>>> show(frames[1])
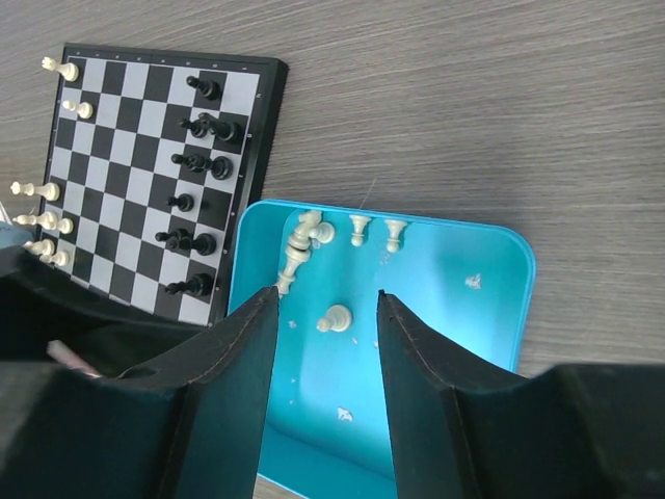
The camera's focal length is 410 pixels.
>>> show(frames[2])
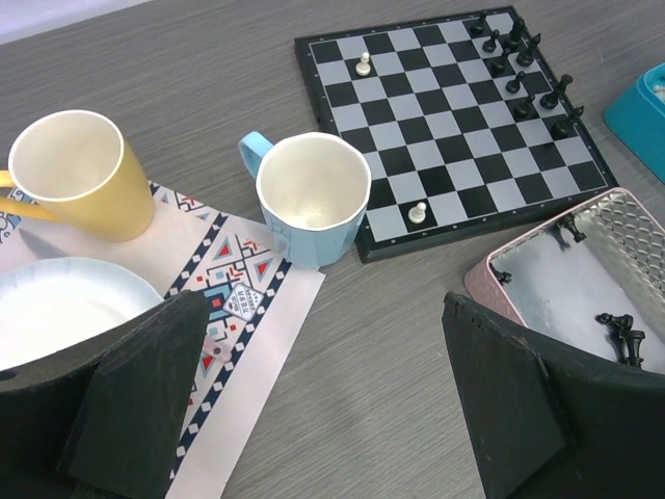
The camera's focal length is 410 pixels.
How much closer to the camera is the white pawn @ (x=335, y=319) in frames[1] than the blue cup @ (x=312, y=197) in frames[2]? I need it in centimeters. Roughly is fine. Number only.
8
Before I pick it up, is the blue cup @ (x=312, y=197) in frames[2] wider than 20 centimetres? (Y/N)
N
